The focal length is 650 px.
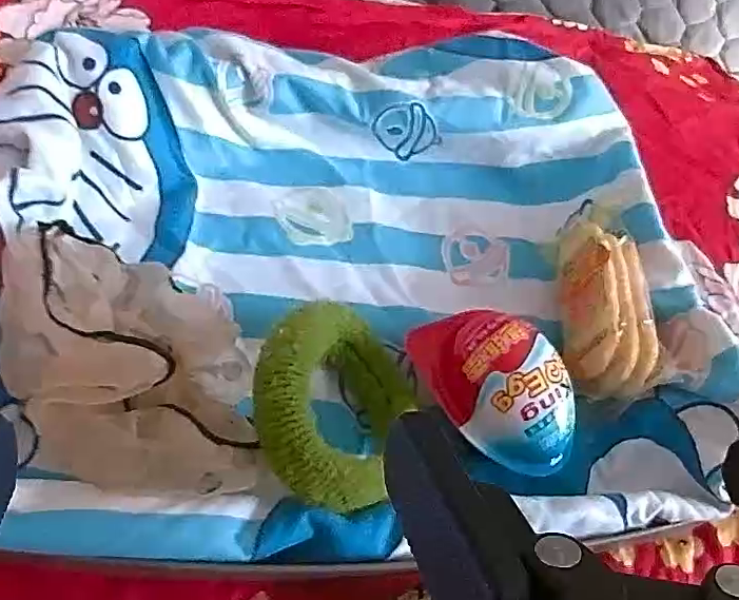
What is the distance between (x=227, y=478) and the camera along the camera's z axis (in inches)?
7.30

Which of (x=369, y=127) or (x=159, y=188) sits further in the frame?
(x=369, y=127)

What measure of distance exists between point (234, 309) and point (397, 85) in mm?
139

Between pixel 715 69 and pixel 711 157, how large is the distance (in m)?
0.159

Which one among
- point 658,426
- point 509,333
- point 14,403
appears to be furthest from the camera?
point 658,426

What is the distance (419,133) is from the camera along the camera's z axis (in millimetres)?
318

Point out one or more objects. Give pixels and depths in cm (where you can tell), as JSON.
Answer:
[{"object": "red-and-blue egg", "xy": [507, 398], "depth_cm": 22.7}, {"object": "green ring scrunchie", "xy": [323, 424]}, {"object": "blue-striped Doraemon cloth", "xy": [323, 171], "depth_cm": 31.6}, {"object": "beige scrunchie", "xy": [112, 361], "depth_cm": 17.7}, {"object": "biscuit pack", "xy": [602, 308], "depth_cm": 26.4}]

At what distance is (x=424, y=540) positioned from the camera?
0.331ft

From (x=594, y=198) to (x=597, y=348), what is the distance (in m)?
0.098

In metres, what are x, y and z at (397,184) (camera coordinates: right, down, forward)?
(0.015, -0.058, 0.327)

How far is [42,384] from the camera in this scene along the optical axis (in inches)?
6.70

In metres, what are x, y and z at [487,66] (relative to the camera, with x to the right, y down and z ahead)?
(0.066, -0.118, 0.323)

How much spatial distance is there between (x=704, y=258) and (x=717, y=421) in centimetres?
14.8

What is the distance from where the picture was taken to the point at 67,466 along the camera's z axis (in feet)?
0.561

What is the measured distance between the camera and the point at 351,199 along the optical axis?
1.021 ft

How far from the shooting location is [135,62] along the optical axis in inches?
10.90

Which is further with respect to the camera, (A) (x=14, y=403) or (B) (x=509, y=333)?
(B) (x=509, y=333)

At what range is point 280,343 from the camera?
0.209 m
